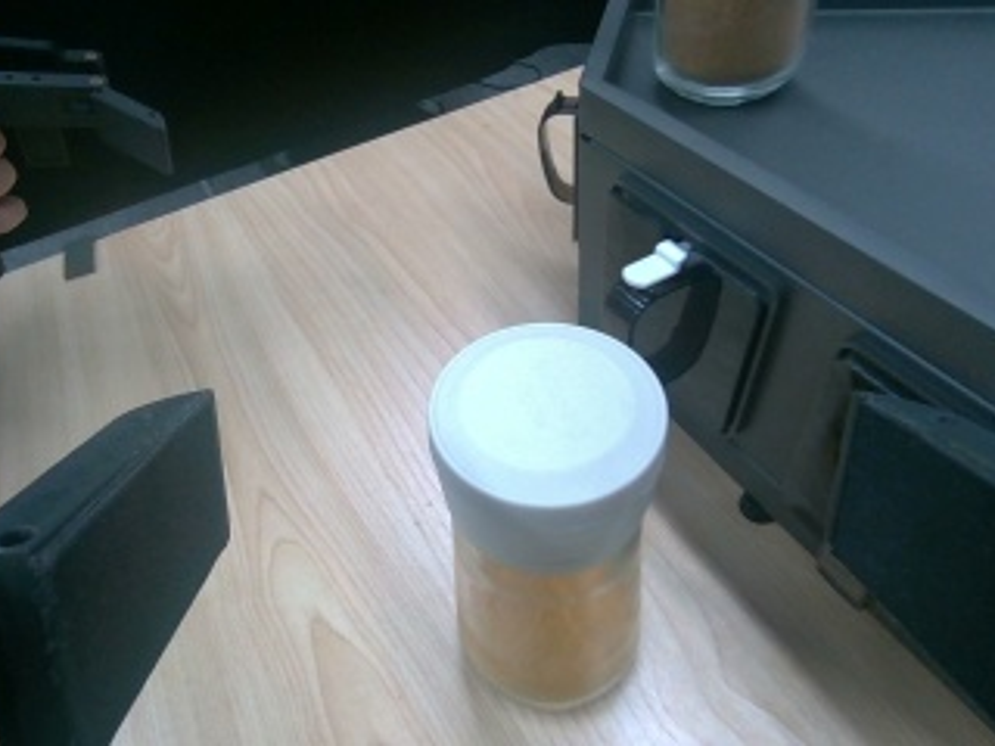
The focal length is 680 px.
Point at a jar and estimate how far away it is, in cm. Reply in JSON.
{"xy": [570, 567], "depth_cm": 18.0}
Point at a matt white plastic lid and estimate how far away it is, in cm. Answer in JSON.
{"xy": [542, 458], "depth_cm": 16.2}
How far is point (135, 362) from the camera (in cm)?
41.8
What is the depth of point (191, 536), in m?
0.082
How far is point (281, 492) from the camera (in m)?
0.335
